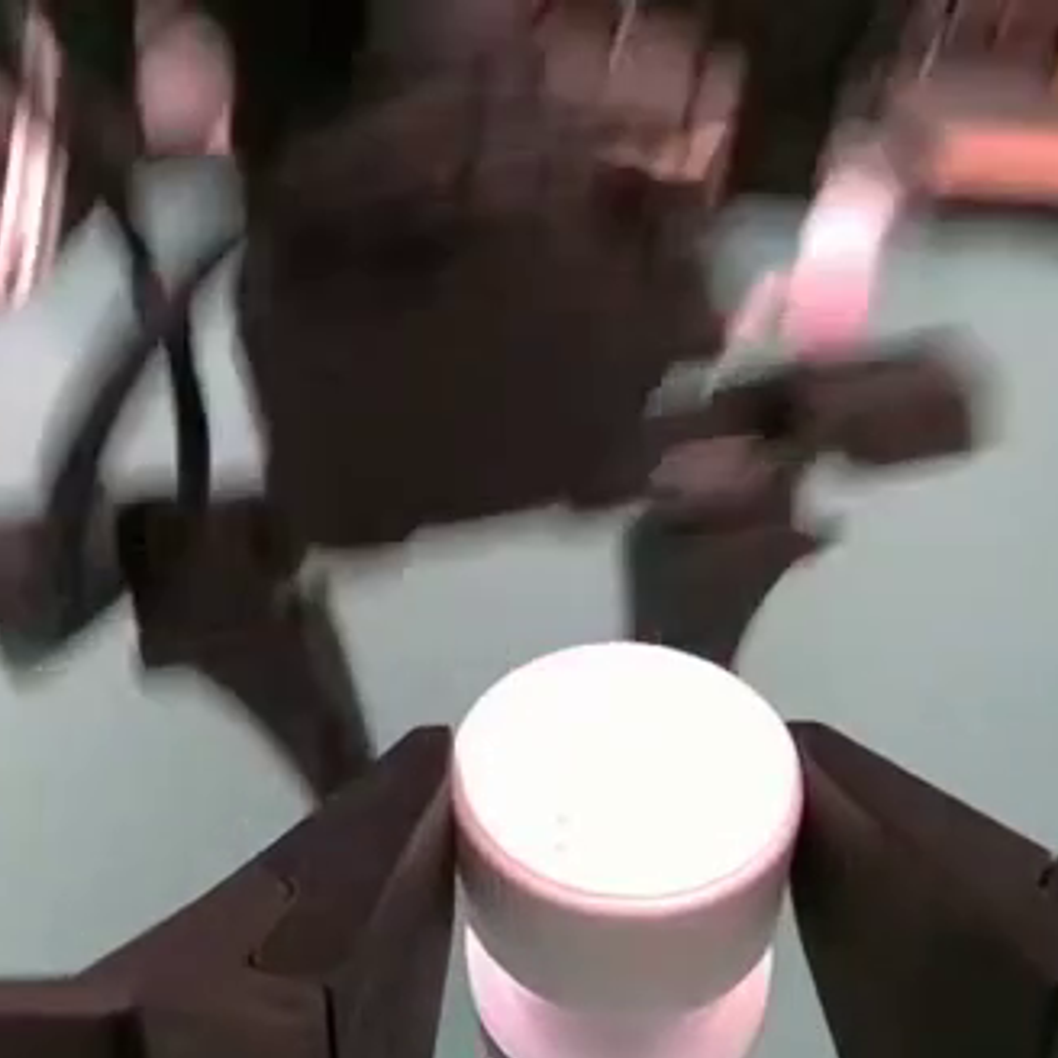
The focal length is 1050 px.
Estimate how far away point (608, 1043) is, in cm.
9.9
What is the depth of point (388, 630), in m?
0.32
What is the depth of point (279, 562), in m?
0.18
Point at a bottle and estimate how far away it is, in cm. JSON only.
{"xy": [624, 785], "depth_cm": 9.3}
